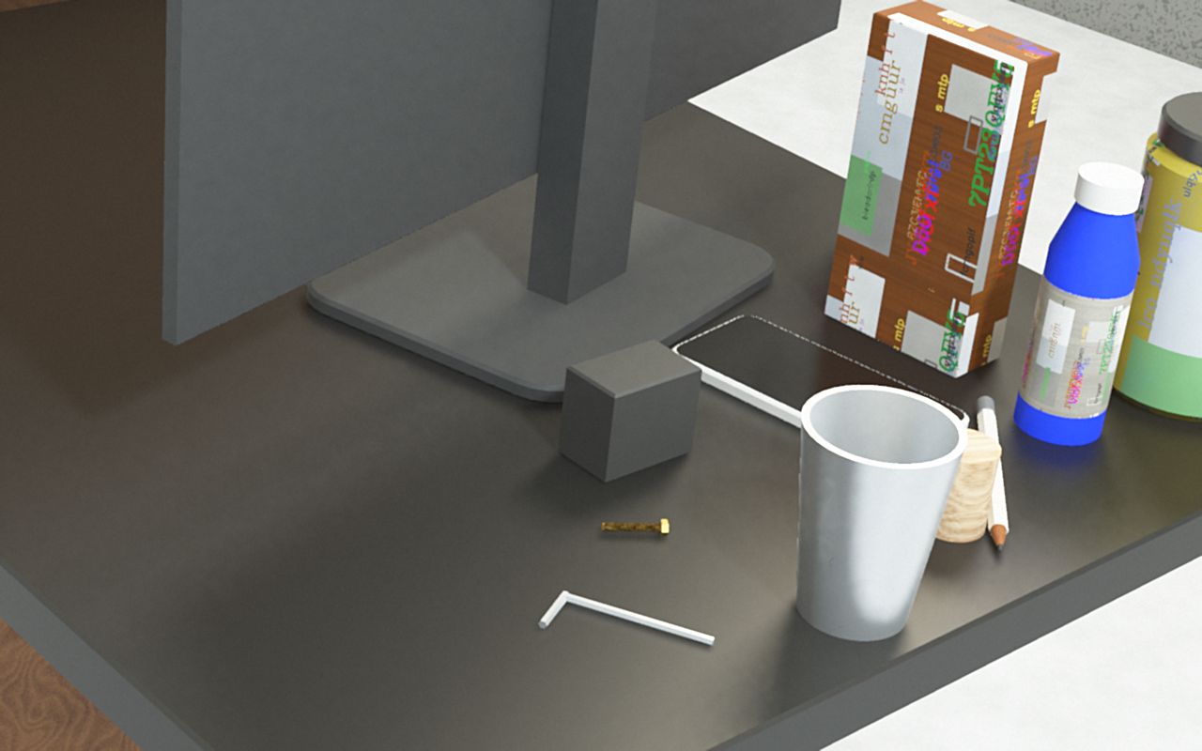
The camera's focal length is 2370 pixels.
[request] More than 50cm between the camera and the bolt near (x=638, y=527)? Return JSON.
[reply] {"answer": true}
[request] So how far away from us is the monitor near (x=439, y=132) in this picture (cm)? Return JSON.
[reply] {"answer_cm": 110.0}
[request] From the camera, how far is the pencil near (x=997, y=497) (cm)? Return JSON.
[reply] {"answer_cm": 107.9}
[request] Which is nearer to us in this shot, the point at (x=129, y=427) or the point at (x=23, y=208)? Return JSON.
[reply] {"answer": "point at (x=129, y=427)"}
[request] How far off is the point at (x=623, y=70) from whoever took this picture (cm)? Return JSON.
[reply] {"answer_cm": 117.0}
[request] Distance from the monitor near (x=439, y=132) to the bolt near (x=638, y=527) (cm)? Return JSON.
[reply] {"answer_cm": 21.2}
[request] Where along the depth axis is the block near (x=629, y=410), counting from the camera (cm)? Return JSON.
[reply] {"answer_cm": 105.9}
